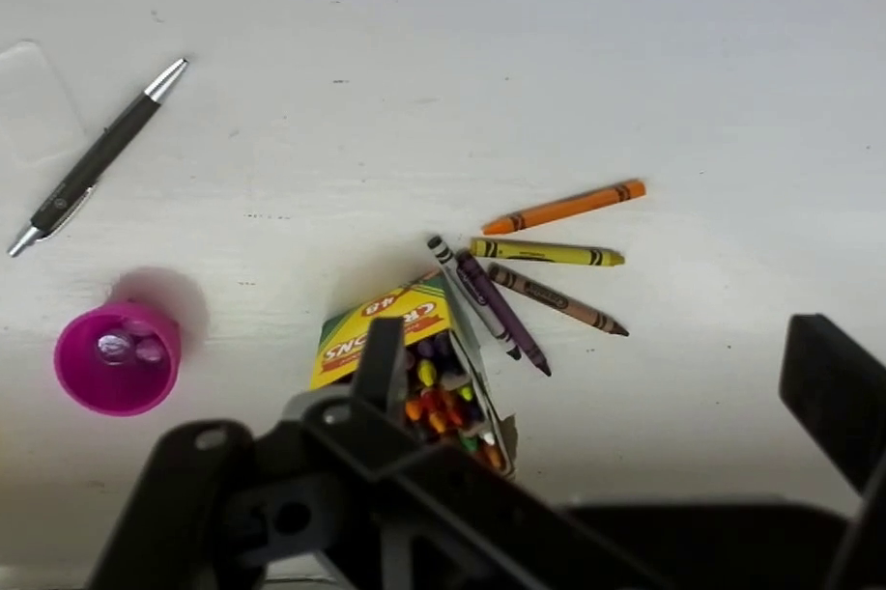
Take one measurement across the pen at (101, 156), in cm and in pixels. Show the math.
Physical size ≈ 13.0 cm
Edge pixels: (24, 249), (183, 59)
Apparent size = sqrt((183 - 24)^2 + (249 - 59)^2) = 248 px
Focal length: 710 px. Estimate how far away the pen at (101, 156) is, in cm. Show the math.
Depth = focal length * physical size / apparent size = 710 * 13.0 / 248 = 37.2 cm
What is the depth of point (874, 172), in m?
0.408
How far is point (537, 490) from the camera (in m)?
0.445
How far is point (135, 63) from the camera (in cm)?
35.1
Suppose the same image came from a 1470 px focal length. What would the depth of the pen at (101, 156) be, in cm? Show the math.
Depth = focal length * physical size / apparent size = 1470 * 13.0 / 248 = 77.1 cm
